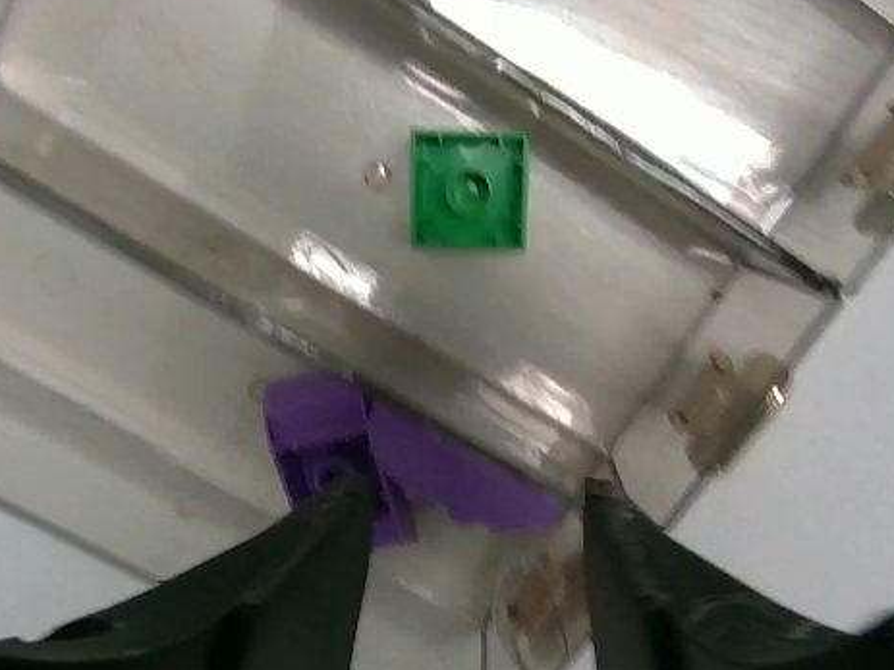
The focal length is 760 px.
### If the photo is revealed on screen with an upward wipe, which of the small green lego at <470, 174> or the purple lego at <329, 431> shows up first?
The purple lego.

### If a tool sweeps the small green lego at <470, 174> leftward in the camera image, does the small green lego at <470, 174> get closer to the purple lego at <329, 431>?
Yes.

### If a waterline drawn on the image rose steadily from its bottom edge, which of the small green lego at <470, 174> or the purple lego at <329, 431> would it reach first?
The purple lego.

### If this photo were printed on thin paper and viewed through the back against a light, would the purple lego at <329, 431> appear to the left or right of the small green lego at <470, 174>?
Right.

